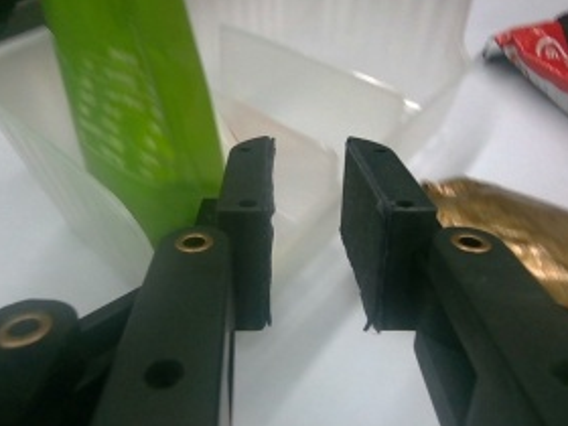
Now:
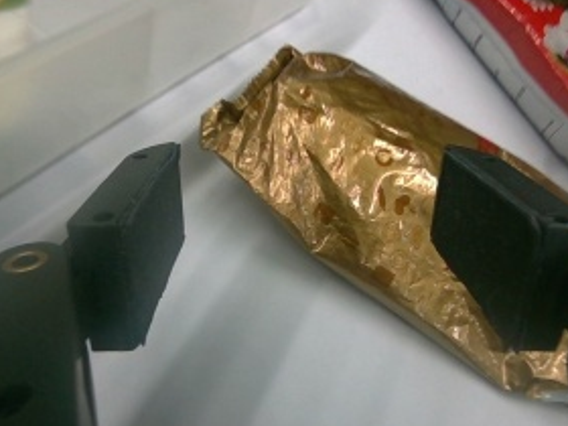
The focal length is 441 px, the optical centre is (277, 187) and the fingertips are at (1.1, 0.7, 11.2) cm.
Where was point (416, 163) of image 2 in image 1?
[534, 254]
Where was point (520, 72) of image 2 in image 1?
out of view
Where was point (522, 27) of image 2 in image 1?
out of view
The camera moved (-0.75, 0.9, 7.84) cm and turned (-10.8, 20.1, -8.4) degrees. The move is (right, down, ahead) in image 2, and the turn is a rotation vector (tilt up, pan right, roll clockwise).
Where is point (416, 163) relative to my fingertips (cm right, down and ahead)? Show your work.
Match in image 1: (534, 254)
Lens distortion: small
With the camera's turn undone = (534, 254) rotated by (10.8, -20.1, 8.4) degrees = (349, 188)
Disparity in x = 349 - 416 = -67 px
Pixels from centre = 349 - 277 = 72 px
Depth = (focal length × move right - pixels from centre × move ahead) / disparity = (441 × (-0.75) - 72 × 7.84) / (-67) = (-330.75 - 564.48) / (-67) = -895.23 / (-67) = 13.4 cm
Right of the camera = (x - centre x) × depth / focal length = (416 - 277) × 13.4 / 441 = 4.2 cm
Down from the camera = (y - centre y) × depth / focal length = (163 - 187) × 13.4 / 441 = -0.7 cm
From the fingertips = (right, down, depth) - fingertips = (4.2, -0.7, 13.4) - (1.1, 0.7, 11.2) = (3.1, -1.4, 2.2) cm
Between the fingers? no
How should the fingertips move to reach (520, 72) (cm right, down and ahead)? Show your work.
Match in image 1: out of view, so can't triangulate
Estimated depth ≈ 22.6 cm
Right of the camera ≈ 12.6 cm
Down from the camera ≈ -6.0 cm
From the fingertips = (right, down, depth) - fingertips = (12.6, -6.0, 22.6) - (1.1, 0.7, 11.2) = (11.5, -6.7, 11.4) cm
Between the fingers? no
